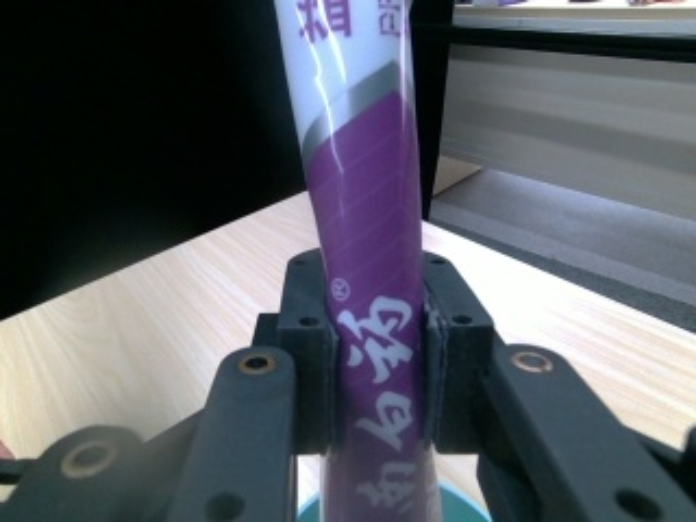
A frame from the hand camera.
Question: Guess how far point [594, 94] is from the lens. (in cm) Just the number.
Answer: 142.2

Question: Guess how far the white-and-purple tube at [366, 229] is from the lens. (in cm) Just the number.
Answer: 7.9

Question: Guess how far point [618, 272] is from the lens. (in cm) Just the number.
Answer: 159.7

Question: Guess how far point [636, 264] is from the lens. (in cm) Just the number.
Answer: 156.6

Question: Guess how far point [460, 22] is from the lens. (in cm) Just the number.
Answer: 133.1

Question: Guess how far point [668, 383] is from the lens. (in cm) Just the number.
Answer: 33.9

